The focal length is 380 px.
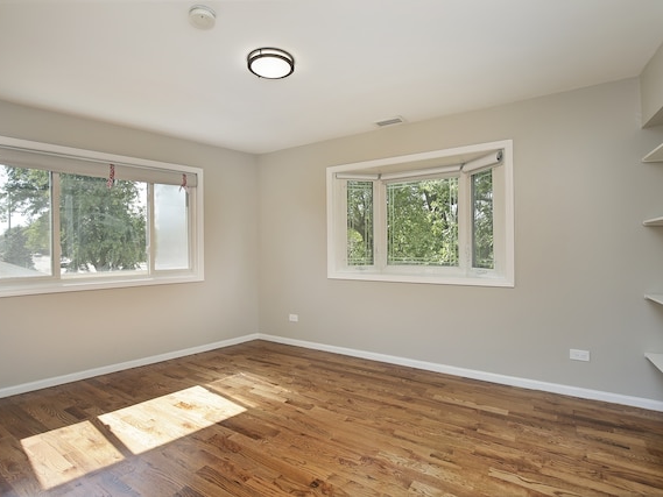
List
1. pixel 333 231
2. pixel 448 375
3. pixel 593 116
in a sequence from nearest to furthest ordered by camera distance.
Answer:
pixel 593 116 → pixel 448 375 → pixel 333 231

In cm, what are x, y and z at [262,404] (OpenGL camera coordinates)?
(-57, -129, -312)

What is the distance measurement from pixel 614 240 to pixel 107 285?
468cm

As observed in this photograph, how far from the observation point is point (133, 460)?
7.48ft

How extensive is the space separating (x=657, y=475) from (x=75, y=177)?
16.5 ft

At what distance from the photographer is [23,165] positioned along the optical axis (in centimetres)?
331

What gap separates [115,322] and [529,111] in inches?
179

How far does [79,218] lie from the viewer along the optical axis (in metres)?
3.75

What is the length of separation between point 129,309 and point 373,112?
3.29 meters

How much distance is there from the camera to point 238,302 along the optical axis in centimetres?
518

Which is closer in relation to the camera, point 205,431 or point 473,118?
point 205,431

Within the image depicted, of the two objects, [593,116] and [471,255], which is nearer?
[593,116]

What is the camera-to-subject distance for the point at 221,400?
3187mm

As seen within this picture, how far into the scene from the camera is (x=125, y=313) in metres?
4.00

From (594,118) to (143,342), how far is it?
4.86m

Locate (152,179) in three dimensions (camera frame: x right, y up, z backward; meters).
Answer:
(-2.04, 0.78, -4.24)

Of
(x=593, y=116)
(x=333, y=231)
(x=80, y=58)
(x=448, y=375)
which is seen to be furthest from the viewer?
(x=333, y=231)

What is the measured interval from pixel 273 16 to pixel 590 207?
2.89 m

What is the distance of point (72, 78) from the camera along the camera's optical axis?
9.30 feet

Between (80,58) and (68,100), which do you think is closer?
(80,58)

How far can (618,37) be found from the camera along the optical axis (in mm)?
2514

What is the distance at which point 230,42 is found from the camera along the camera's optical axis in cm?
240

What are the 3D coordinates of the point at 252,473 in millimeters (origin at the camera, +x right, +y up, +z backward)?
(-457, -1291, -2164)
